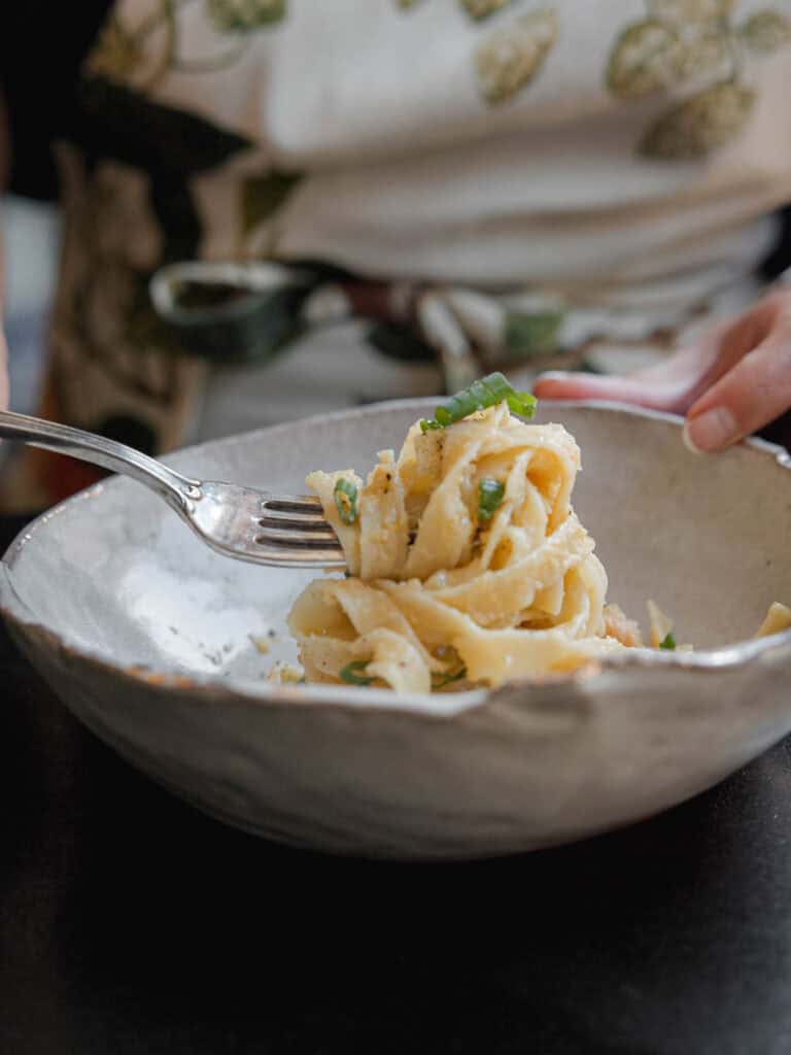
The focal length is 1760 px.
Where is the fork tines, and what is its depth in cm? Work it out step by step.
Position in the image: (297, 525)
Opposite edges: (261, 510), (339, 543)
Size in the image = √((339 − 261)² + (543 − 510)²) = 85 px
Actual size ≈ 2.4 cm
Distance from the camera = focal length × actual size ÷ size in the image = 1760 × 2.4 ÷ 85 = 49.7 cm
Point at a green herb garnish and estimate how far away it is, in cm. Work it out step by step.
Position in the image: (481, 402)
Opposite edges: (421, 421), (534, 396)
Size in the image = √((534 − 421)² + (421 − 396)²) = 116 px
Actual size ≈ 3.2 cm
Distance from the camera = focal length × actual size ÷ size in the image = 1760 × 3.2 ÷ 116 = 48.6 cm
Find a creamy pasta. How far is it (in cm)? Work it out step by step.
Position in the image: (459, 564)
Opposite edges: (293, 630), (574, 516)
Size in the image = √((574 − 293)² + (630 − 516)²) = 303 px
Actual size ≈ 8.3 cm
Distance from the camera = focal length × actual size ÷ size in the image = 1760 × 8.3 ÷ 303 = 48.2 cm
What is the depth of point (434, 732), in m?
0.370
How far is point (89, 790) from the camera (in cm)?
46.0
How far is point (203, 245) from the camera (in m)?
0.729
